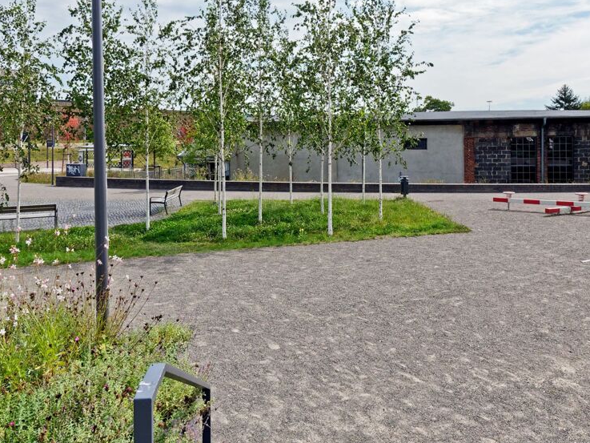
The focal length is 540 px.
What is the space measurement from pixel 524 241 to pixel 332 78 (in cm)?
641

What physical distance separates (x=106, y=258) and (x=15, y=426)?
2318mm

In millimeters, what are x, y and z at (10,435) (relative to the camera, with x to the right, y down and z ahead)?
(-1791, 1331, 3355)

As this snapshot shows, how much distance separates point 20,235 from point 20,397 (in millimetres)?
10636

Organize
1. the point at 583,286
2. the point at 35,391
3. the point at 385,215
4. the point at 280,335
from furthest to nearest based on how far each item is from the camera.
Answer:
the point at 385,215 → the point at 583,286 → the point at 280,335 → the point at 35,391

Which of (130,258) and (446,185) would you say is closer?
(130,258)

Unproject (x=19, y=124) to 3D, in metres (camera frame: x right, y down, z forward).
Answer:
(-6.26, -2.20, 11.54)

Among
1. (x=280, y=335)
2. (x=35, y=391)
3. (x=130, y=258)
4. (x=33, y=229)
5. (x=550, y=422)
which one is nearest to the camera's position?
(x=35, y=391)

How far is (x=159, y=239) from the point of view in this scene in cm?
1414

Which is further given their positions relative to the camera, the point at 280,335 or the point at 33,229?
the point at 33,229

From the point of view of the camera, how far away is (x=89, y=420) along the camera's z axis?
11.1ft

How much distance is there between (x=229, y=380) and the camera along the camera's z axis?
229 inches

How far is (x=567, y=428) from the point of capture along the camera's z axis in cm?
510

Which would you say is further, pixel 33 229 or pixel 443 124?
pixel 443 124

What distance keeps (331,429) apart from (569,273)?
7509mm

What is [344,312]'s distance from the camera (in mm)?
8280

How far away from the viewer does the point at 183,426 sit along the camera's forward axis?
13.4ft

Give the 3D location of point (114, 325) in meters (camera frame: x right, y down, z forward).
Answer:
(-1.79, 1.00, 5.25)

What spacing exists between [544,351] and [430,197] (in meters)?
18.0

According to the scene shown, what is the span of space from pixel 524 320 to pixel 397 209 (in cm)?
1098

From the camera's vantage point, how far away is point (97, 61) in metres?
5.72

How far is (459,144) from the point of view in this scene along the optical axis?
100 ft

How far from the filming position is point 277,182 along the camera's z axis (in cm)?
2938
